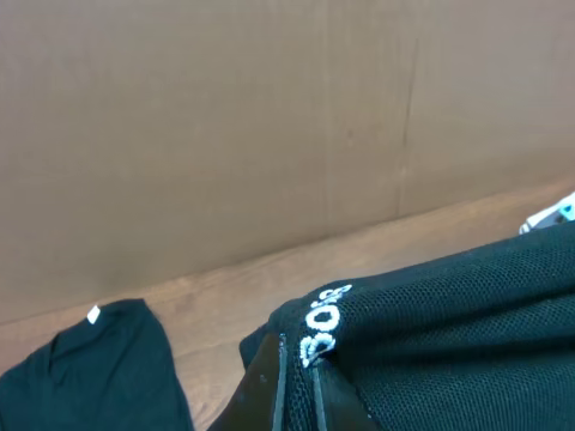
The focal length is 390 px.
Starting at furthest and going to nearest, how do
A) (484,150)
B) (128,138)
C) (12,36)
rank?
(484,150) > (128,138) > (12,36)

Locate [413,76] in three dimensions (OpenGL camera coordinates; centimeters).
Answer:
(18.4, 20.3, -55.9)

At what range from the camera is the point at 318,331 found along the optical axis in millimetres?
94

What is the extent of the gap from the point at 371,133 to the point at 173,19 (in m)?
0.332

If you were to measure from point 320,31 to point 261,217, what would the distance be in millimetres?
326

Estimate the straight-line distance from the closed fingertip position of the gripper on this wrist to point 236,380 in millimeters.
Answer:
563

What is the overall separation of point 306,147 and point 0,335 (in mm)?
653

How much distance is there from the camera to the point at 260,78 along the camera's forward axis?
19.73 inches

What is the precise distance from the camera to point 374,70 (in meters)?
0.535

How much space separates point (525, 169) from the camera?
77.9cm

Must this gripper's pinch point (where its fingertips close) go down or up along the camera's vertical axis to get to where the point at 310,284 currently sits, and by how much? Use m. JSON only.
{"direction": "down", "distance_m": 0.092}

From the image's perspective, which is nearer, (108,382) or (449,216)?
(108,382)

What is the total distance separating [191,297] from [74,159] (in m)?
0.323

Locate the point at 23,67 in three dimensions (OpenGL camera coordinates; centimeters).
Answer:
(-28.4, 15.9, -42.4)

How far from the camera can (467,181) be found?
763 millimetres

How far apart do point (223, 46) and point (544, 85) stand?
0.533 m

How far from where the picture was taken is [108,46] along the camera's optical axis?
431 millimetres

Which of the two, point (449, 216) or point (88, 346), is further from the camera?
point (449, 216)

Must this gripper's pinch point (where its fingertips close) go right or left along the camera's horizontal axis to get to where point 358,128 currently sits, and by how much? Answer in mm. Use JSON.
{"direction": "right", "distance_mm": 109}

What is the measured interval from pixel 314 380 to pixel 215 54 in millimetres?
462

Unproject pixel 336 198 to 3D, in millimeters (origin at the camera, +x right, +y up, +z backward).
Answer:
(88, 31, -704)

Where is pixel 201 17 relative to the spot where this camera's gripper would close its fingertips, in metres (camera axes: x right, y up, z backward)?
(-0.096, 0.253, -0.337)

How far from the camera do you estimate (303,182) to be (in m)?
0.655

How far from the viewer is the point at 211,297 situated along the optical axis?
2.370 feet

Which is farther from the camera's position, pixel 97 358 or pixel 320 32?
pixel 97 358

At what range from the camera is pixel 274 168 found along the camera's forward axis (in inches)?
24.31

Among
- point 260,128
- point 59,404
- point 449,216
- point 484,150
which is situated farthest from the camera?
point 449,216
